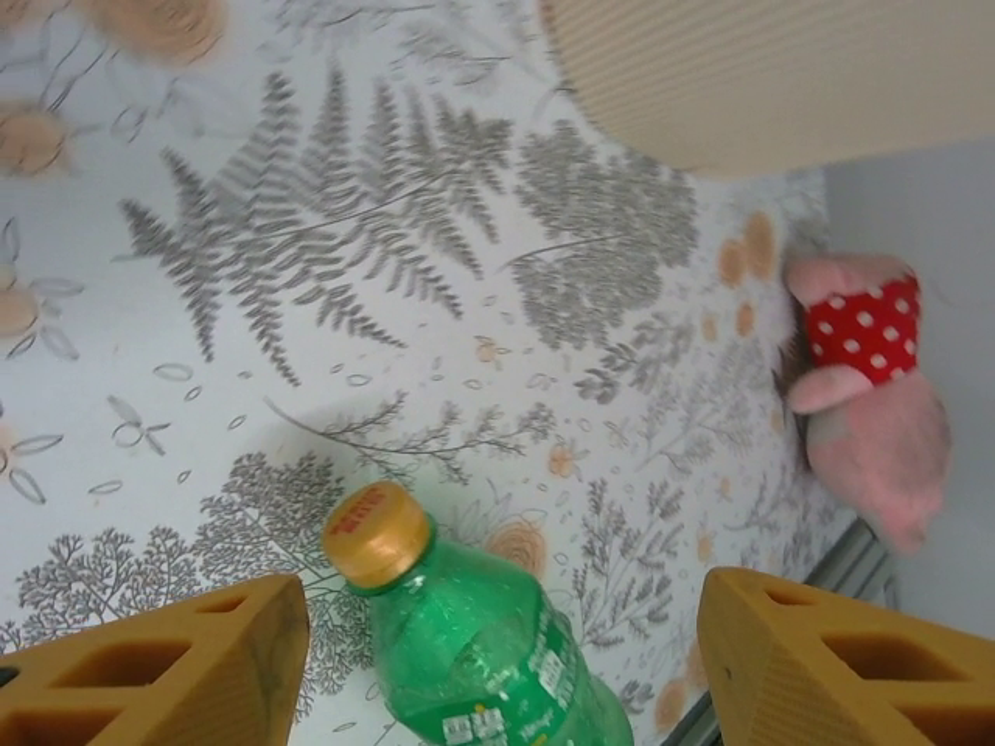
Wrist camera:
Operator: If I tell you to grab whichever is farther right in the image, which do you take, the pink toy or the yellow cap @ (375,536)?
Robot: the pink toy
Operator: With the camera's rightward direction counted as positive, is the sideways correction the gripper needs to line up with the pink toy negative or positive?
Robot: positive
Operator: If you read the image row by row starting at the top edge, which of the pink toy or the green bottle @ (482,667) comes up first?
Robot: the pink toy
Operator: If a torch held at the camera lights two identical objects, which ends up lit more strongly, the pink toy or the yellow cap @ (375,536)?
Robot: the yellow cap
